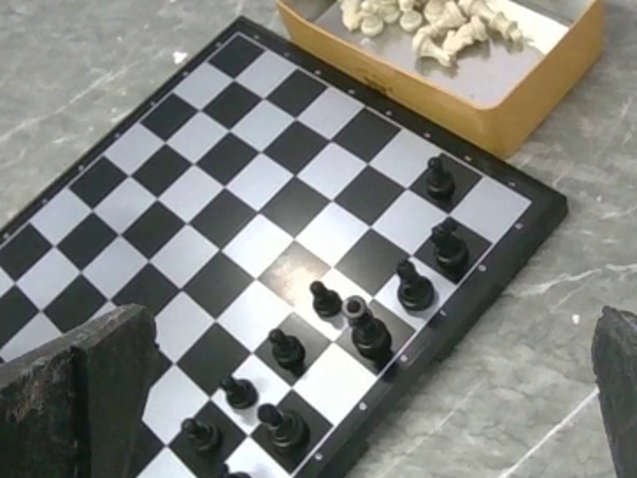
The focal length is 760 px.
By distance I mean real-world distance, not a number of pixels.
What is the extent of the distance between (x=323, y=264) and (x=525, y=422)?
138mm

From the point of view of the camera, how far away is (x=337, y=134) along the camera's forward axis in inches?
18.62

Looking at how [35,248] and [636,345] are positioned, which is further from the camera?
[35,248]

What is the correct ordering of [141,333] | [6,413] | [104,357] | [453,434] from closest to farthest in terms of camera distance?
[6,413] < [104,357] < [141,333] < [453,434]

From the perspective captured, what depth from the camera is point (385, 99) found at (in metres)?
0.48

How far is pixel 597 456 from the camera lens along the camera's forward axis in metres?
0.35

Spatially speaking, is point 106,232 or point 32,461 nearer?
point 32,461

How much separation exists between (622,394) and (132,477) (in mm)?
322

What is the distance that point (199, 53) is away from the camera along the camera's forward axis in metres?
0.55

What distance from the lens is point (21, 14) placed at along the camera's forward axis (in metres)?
0.66

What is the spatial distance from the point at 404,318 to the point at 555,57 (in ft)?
0.57

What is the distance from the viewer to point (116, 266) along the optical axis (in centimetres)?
47.1

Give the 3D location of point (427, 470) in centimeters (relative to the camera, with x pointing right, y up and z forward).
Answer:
(5.4, -11.2, 36.8)

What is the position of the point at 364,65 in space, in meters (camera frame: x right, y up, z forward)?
(0.029, 0.107, 0.470)

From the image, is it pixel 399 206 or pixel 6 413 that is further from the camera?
pixel 399 206

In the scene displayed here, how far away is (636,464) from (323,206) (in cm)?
33.8

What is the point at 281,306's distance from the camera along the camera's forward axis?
42.1 centimetres

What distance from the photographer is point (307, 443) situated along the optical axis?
37.7cm

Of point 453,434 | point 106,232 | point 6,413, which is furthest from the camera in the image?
point 106,232

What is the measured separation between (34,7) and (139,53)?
13.5 centimetres

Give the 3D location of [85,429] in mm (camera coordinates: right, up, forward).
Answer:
(-35, -29, 122)

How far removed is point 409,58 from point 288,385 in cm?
23.7

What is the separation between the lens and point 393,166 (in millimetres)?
448
